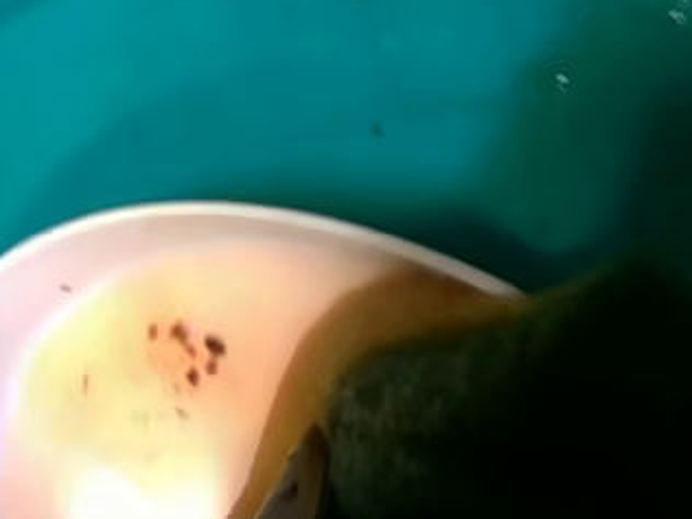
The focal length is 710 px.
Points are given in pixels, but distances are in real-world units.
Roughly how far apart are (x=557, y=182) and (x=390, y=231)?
25mm

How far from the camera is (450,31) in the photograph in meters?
0.092

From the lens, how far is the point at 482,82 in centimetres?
9.2

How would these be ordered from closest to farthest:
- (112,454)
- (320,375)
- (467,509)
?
(467,509) → (320,375) → (112,454)

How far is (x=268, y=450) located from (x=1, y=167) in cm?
7.9

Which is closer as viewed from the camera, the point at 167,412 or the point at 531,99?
the point at 531,99

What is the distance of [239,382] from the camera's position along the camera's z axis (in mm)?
108

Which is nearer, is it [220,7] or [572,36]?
[572,36]

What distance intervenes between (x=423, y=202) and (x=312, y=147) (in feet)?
0.063

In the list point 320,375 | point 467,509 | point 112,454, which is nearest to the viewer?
point 467,509

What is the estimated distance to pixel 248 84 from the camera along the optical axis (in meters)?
0.109

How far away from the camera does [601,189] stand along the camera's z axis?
88mm

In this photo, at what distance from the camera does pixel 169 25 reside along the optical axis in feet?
0.372

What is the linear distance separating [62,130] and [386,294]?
7.2 centimetres

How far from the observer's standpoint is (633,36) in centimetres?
8.2

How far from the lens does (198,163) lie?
11.6cm

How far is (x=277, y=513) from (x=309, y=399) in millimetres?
33

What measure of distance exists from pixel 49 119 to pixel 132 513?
7.1 cm

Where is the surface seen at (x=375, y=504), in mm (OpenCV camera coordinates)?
(3, 26, 77)

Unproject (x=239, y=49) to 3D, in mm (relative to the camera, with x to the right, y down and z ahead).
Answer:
(-16, -33, 108)

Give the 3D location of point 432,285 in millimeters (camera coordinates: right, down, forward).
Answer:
(11, 3, 93)

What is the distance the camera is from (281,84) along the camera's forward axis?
10.6 cm

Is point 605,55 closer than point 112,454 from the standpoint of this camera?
Yes
